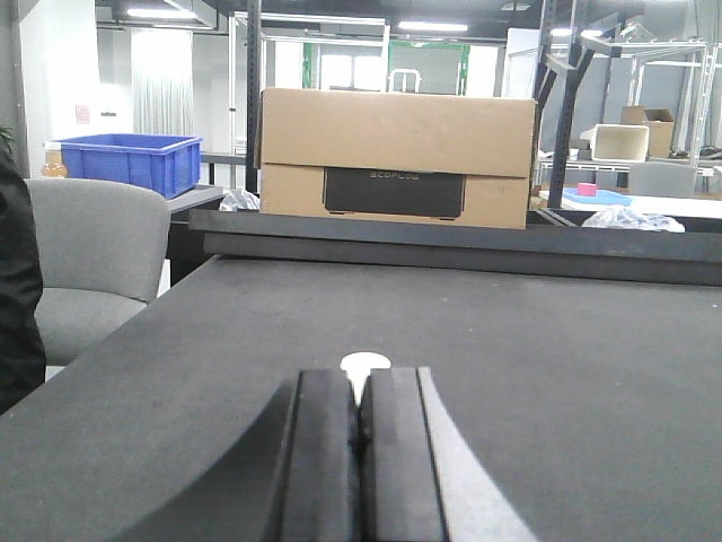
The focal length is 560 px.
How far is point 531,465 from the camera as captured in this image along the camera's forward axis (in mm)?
419

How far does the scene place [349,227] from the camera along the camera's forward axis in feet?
3.053

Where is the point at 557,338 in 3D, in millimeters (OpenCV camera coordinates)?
(250, 111, 669)

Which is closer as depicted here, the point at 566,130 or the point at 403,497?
the point at 403,497

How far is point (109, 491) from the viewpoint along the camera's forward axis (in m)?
0.374

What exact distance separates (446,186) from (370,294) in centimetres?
25.2

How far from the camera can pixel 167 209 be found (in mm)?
1150

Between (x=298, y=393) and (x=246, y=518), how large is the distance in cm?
2.8

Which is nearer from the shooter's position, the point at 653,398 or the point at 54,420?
the point at 54,420

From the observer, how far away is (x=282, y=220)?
0.932 metres

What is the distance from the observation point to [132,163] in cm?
148.3

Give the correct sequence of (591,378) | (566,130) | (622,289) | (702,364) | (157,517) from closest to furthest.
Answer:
1. (157,517)
2. (591,378)
3. (702,364)
4. (622,289)
5. (566,130)

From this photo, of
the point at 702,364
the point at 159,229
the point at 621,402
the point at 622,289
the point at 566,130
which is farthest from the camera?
the point at 566,130

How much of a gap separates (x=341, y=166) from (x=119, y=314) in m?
0.575

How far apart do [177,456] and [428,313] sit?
0.399 metres

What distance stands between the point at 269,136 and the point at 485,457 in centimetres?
65.9

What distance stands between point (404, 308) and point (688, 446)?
14.36 inches

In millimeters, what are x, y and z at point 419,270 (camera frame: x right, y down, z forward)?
(117, 41, 932)

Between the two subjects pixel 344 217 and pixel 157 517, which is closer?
pixel 157 517

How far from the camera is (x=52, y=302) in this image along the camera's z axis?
45.78 inches

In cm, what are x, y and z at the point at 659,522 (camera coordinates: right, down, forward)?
(20.2, 18.0, 36.4)

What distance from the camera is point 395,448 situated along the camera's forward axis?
0.275ft

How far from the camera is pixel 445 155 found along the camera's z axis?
923mm
